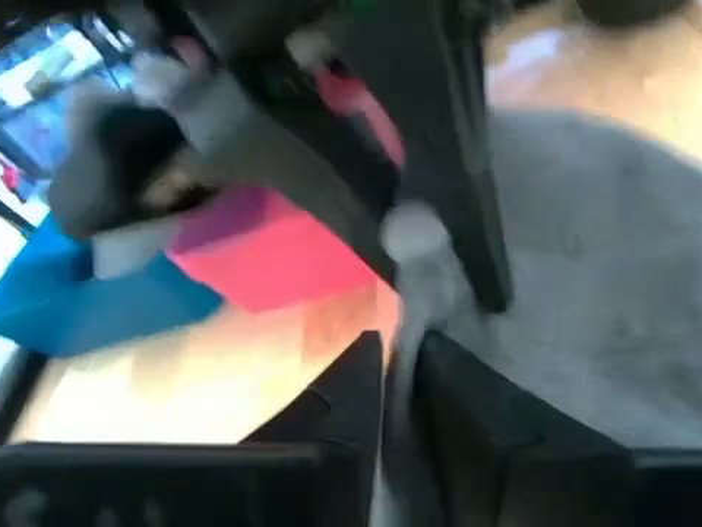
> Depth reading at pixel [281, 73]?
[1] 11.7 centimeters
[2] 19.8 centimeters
1
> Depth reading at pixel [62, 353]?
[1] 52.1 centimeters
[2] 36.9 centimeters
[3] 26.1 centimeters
2
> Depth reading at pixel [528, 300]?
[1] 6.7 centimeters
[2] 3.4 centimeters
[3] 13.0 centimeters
3
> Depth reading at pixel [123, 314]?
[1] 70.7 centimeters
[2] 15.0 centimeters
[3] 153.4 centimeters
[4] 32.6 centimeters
4
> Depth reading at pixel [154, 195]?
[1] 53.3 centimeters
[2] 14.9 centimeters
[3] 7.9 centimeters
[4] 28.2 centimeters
2
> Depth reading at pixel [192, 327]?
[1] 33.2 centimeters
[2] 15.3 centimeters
1
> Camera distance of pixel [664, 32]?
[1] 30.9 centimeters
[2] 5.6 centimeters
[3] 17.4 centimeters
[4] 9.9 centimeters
1
